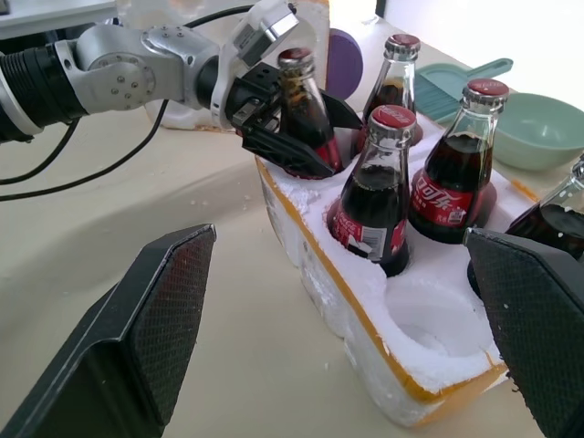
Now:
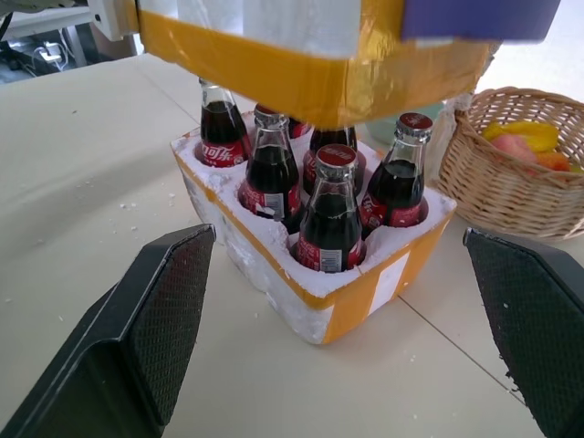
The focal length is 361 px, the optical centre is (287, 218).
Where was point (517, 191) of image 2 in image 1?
out of view
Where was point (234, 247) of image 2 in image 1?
[313, 279]
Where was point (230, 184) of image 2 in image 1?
[318, 204]
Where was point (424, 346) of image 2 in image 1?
out of view
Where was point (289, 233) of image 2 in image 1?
[387, 277]
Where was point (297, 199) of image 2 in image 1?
[401, 236]
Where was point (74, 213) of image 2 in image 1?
[142, 206]
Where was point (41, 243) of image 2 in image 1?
[105, 234]
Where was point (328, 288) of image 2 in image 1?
[444, 381]
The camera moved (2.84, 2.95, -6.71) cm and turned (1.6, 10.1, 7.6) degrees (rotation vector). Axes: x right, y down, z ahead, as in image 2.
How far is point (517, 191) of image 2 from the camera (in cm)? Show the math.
In image 1: out of view, so can't triangulate
Depth ≈ 38.9 cm
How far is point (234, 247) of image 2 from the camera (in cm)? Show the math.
In image 1: (313, 279)
Lens distortion: small
Corrected for the turn = (313, 279) rotated by (-1.6, -10.1, -7.6) degrees = (258, 290)
Shift in y = 290 - 247 = 43 px
Pixels from centre = 290 - 218 = 72 px
Depth = (focal length × move down - pixels from centre × move ahead) / shift = (361 × 2.95 - 72 × (-6.71)) / 43 = (1064.95 - (-483.12)) / 43 = 1548.07 / 43 = 36.0 cm
